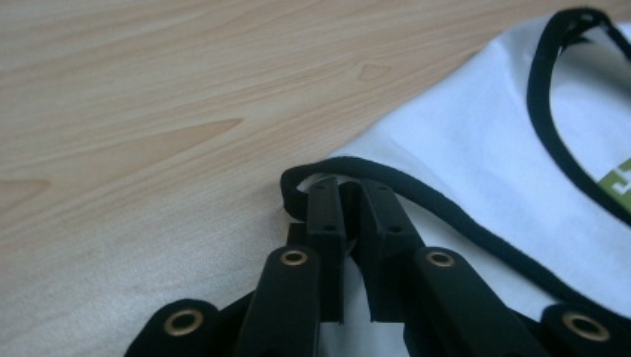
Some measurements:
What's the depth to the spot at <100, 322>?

Roughly 9.2 cm from the viewpoint.

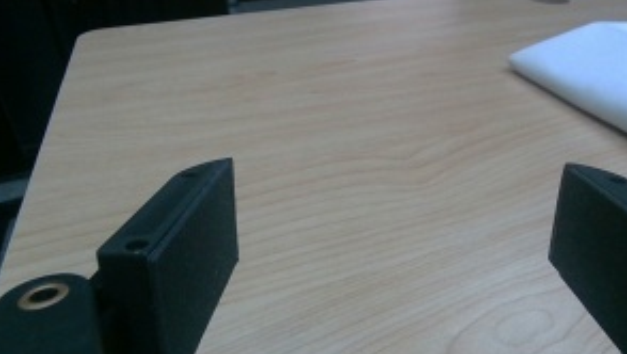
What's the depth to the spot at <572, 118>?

Roughly 29.6 cm from the viewpoint.

